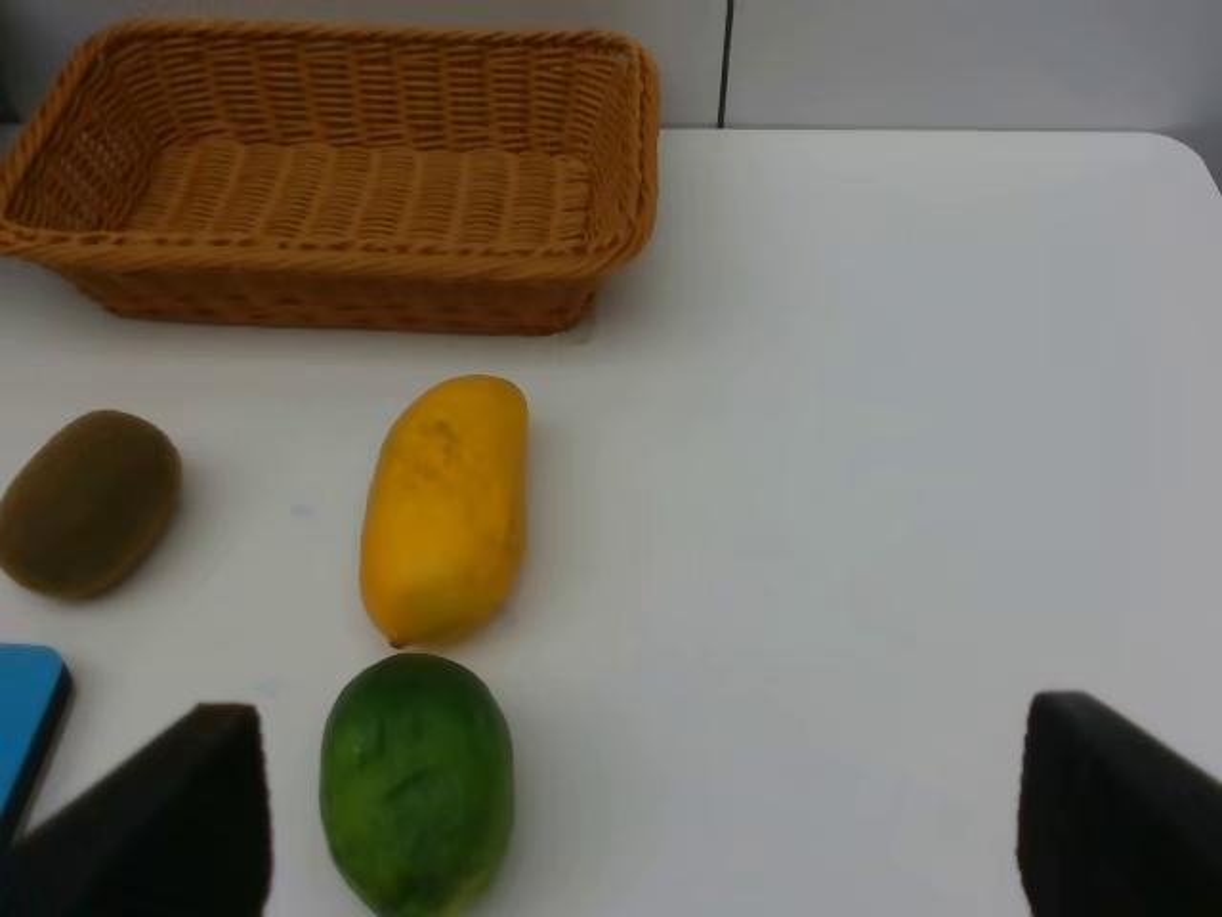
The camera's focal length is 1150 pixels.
The width across the mango works out to 58 millimeters.
The estimated depth of the mango from the camera is 405 millimeters.
As the crow flies, the kiwi at [90, 503] to the mango at [445, 507] is 135 millimeters.
